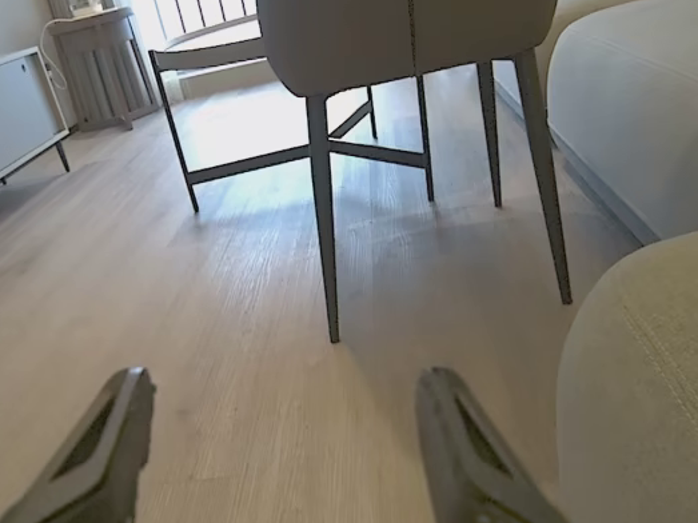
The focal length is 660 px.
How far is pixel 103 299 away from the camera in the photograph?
1.49m

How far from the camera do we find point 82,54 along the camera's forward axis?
3.37 metres

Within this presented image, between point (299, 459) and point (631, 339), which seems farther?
point (299, 459)

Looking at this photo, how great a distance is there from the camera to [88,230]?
1.99 m

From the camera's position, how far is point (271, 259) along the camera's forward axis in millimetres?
1493

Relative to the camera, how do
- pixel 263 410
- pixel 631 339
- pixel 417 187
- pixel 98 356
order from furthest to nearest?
pixel 417 187 → pixel 98 356 → pixel 263 410 → pixel 631 339

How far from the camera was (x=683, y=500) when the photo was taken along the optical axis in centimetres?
34.6

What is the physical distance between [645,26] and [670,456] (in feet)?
3.26

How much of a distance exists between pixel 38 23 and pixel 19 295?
239.2cm

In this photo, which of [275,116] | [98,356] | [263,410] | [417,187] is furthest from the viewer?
[275,116]

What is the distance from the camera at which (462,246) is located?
1355mm

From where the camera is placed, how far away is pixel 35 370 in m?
1.25

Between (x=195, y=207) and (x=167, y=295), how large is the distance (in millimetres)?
550

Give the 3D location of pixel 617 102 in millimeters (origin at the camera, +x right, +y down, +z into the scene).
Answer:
(443, -265, 1153)

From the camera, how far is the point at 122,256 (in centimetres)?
170.9

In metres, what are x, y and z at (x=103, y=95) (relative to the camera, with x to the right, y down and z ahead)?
(-1.335, -0.905, 3.477)

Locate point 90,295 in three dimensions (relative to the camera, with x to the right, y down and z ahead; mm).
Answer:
(-622, 82, 1524)

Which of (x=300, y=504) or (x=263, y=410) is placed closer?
(x=300, y=504)

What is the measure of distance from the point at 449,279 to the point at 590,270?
23.8 centimetres

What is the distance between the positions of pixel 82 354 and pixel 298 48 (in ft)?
2.46

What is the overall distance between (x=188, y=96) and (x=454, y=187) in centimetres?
251.6

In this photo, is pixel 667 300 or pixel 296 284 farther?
pixel 296 284

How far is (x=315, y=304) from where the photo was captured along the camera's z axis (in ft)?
4.14
